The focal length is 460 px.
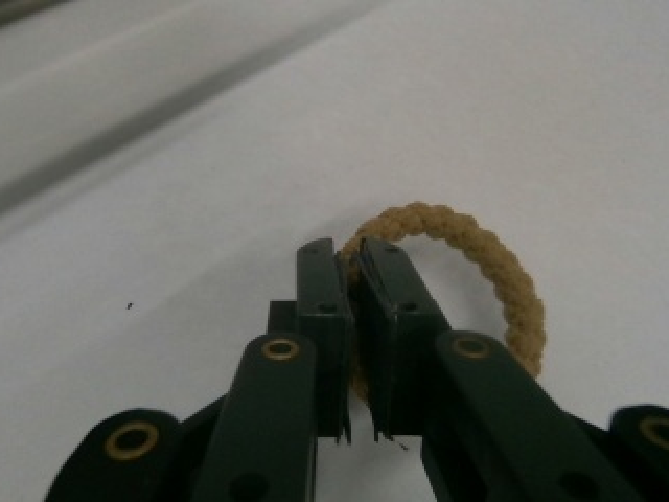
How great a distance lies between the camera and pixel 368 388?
0.283 feet

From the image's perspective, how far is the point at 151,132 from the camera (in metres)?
0.140

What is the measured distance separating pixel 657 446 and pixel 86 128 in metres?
0.155

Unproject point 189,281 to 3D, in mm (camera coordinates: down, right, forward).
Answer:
(8, -40, 121)

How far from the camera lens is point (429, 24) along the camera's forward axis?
0.184m

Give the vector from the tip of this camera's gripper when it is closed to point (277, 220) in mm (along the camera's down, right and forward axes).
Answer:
(-17, -18, 20)

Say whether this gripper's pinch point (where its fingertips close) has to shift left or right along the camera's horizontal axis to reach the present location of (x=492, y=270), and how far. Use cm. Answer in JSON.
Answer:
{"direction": "right", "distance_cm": 3.3}

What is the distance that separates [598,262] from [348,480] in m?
0.101

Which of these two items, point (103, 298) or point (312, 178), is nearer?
point (103, 298)

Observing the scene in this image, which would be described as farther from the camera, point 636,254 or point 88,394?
point 636,254

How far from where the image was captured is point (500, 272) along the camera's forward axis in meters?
0.100

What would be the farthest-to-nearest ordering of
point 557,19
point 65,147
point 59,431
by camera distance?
point 557,19, point 65,147, point 59,431

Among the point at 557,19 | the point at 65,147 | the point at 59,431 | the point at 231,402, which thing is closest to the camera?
the point at 231,402

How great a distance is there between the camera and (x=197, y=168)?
5.41 inches

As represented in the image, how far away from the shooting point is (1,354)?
105 millimetres

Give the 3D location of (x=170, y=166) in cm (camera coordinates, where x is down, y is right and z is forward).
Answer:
(-2.6, -5.1, 13.6)

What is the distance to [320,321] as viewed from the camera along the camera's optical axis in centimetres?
7.6

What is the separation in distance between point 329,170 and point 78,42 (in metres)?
0.100

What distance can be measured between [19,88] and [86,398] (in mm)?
105

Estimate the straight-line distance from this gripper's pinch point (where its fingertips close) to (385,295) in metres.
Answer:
0.035

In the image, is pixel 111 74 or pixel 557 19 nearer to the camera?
pixel 111 74

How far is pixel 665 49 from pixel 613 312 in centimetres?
13.1

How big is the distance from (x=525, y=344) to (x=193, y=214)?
0.092 m

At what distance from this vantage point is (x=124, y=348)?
0.111 meters

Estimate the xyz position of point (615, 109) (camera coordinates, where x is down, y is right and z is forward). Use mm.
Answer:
(-53, 105, 178)

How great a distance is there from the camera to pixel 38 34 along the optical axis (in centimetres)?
15.1

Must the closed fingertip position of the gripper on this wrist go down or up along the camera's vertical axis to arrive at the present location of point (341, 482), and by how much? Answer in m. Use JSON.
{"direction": "down", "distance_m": 0.047}
